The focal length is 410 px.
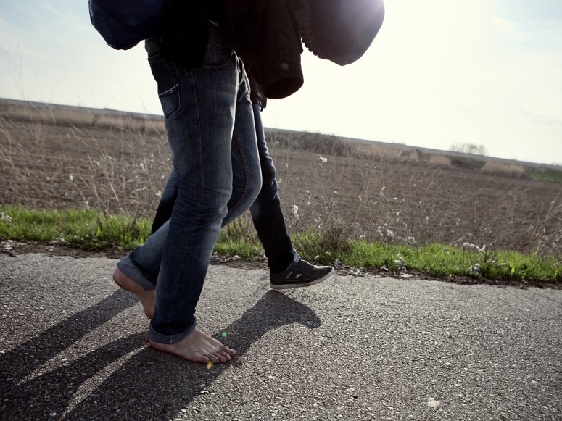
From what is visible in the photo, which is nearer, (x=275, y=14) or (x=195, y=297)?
(x=275, y=14)

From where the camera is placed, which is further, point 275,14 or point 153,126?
point 153,126

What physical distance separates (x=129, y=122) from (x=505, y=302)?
15.9ft

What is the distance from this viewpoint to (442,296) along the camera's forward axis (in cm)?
277

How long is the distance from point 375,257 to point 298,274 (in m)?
1.14

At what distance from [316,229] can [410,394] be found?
8.05ft

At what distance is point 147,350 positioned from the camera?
1.82m

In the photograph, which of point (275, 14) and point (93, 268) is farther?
point (93, 268)

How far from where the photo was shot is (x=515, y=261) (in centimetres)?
368

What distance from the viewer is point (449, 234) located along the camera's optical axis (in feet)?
24.1

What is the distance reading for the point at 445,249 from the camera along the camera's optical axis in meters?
4.32

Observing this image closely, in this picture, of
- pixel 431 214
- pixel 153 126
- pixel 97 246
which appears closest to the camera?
pixel 97 246

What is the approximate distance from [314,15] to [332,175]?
4.28m

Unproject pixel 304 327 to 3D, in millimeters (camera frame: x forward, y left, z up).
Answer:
(2166, -126, -612)

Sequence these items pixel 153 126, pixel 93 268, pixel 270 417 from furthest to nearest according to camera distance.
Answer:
pixel 153 126
pixel 93 268
pixel 270 417

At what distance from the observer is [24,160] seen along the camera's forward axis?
5.93 m

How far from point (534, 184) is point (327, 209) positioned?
28.3m

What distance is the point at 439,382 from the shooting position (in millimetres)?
1728

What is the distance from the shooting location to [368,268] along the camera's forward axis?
335 centimetres

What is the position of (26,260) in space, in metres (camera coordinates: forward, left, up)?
(2.89, 1.78, -0.35)

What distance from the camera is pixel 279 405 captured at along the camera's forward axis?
1513mm

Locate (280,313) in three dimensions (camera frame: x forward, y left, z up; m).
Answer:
(2.33, 0.00, -0.58)

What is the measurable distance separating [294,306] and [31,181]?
859 centimetres
